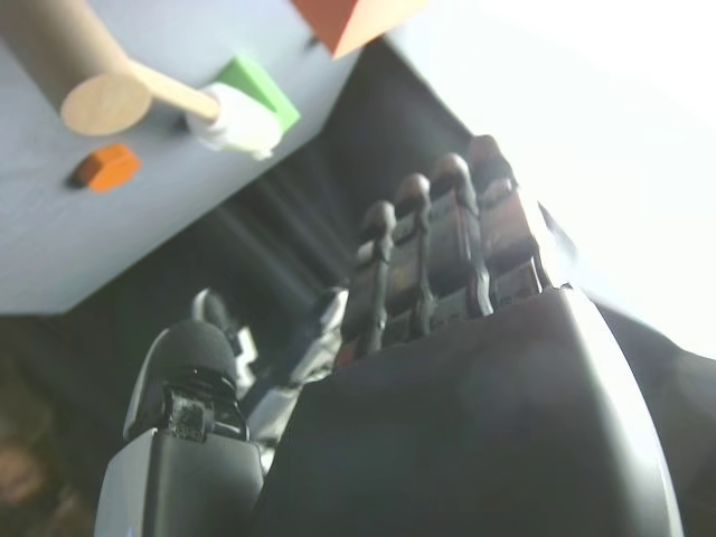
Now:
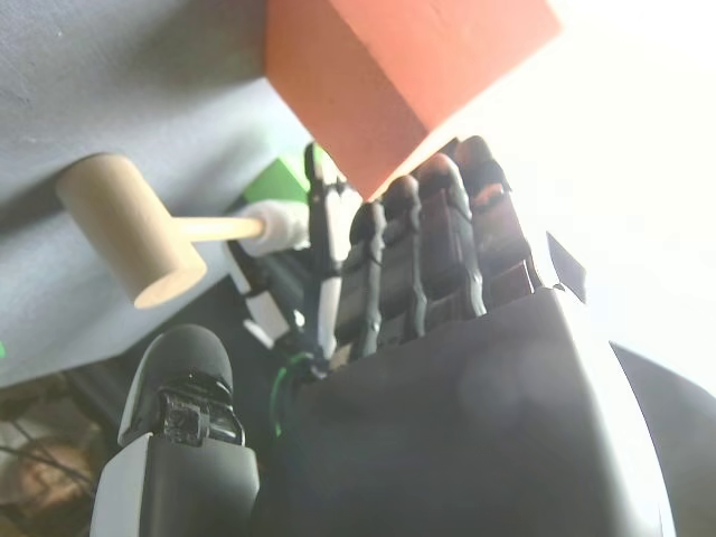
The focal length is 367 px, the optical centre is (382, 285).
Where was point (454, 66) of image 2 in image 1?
out of view
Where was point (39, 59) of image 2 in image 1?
out of view
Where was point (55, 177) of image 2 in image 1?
out of view
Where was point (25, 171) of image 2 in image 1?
out of view
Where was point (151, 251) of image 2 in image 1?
[83, 44]
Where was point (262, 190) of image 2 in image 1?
hidden
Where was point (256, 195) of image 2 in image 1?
hidden
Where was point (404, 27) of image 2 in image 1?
out of view
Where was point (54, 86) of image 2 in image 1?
out of view
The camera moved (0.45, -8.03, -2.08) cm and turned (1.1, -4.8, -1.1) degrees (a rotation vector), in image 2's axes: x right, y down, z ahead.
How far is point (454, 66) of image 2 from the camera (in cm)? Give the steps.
Same point in image 1: out of view, so can't triangulate
Estimated depth ≈ 16.5 cm
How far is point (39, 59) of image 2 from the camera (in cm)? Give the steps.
Same point in image 1: out of view, so can't triangulate
Estimated depth ≈ 12.3 cm
